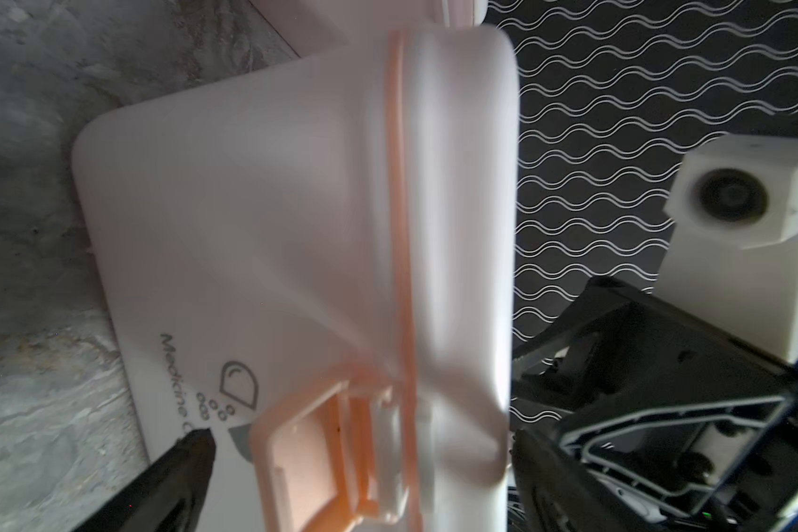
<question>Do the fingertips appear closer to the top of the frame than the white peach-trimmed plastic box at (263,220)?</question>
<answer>No.</answer>
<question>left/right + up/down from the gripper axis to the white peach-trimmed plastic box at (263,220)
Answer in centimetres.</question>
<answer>You'd move 2.9 centimetres to the left and 5.9 centimetres up.</answer>
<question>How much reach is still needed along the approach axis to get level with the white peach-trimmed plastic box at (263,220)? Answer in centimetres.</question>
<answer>2.3 centimetres or so.</answer>
